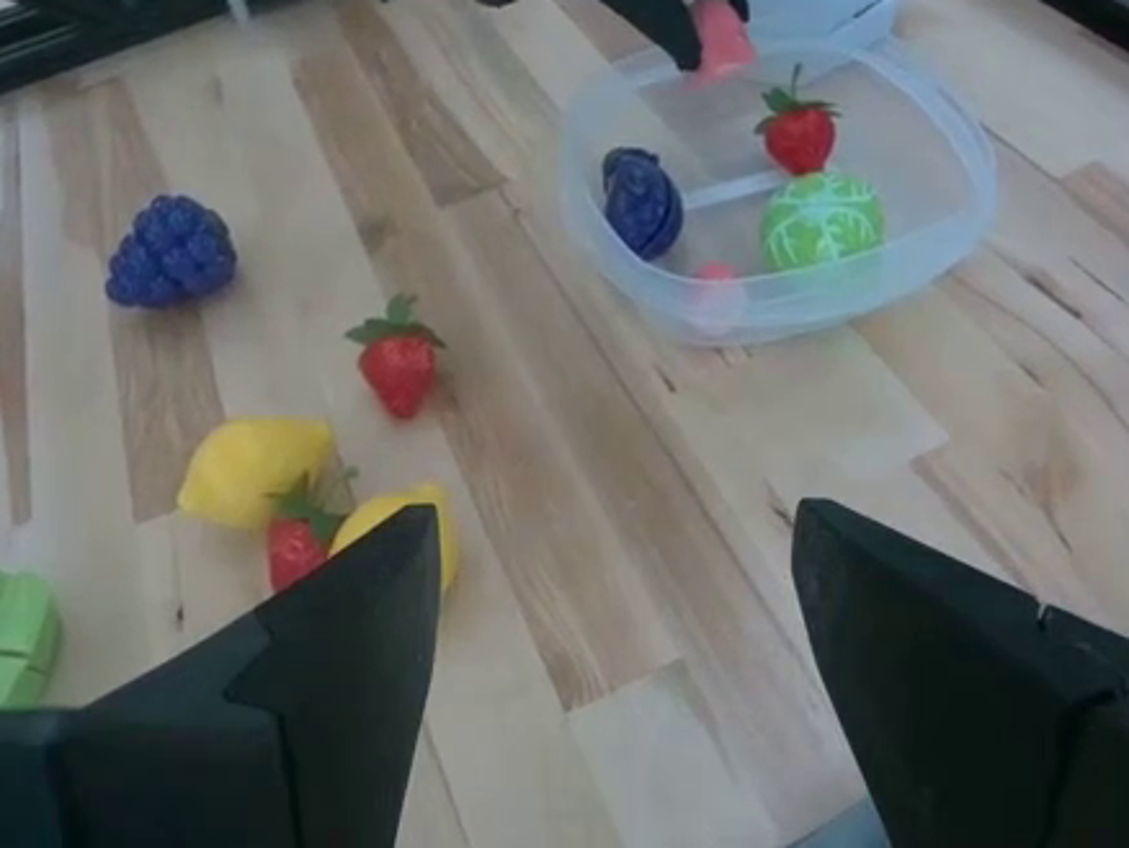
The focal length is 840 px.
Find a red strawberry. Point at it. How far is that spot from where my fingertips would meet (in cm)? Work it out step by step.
Where the fingertips would meet: at (621, 532), depth ~ 10.9 cm
Red strawberry: at (395, 359), depth ~ 34.8 cm
Forward = object depth - fingertip depth = 34.8 - 10.9 = 23.9 cm
Right of the fingertips ~ -7.0 cm
Down from the fingertips ~ -3.1 cm
Total distance = sqrt(forward**2 + right**2 + down**2) = sqrt(23.9**2 + (-7.0)**2 + (-3.1)**2) = 25.1 cm
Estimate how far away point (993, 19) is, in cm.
46.7
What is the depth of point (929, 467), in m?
0.313
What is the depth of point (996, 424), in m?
0.320
